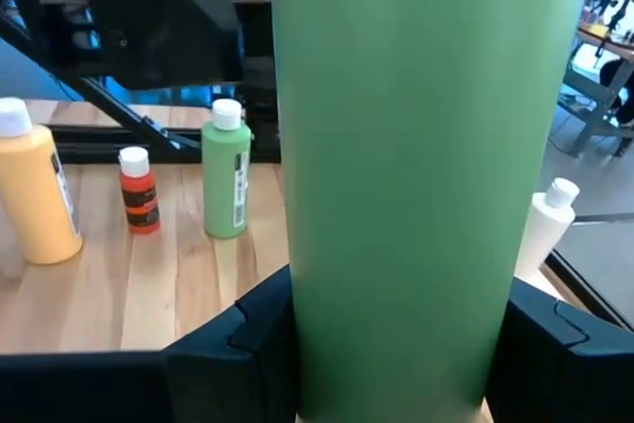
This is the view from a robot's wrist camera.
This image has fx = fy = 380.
Q1. Suppose a pointer is wrongly resting on the green bottle seen at x=226, y=133 instead of the white cap seen at x=4, y=111. To fix it, should it slide right or left in the picture?
A1. left

Q2. Which way should the white cap seen at x=4, y=111 be pushed to move it toward the nearest side edge of the photo, left or right?
A2. left

Q3. A puck slides from the small orange-red bottle seen at x=137, y=175 horizontally toward the left border of the image. Will it go over the image's central vertical line?
A3. no

Q4. If you stood opposite the camera facing the lens, which side is the small orange-red bottle seen at x=137, y=175 on, right or left?
A4. right

